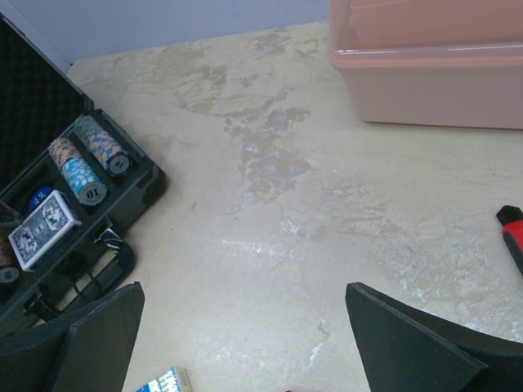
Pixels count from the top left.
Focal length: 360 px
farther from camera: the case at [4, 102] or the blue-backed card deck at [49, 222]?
the case
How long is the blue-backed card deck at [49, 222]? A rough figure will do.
approximately 4 inches
